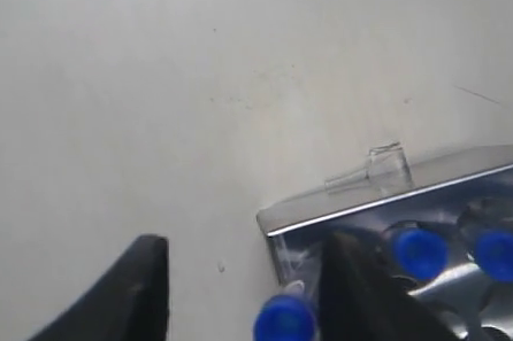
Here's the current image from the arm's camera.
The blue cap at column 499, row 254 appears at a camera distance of 147 millimetres.
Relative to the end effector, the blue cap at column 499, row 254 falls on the right.
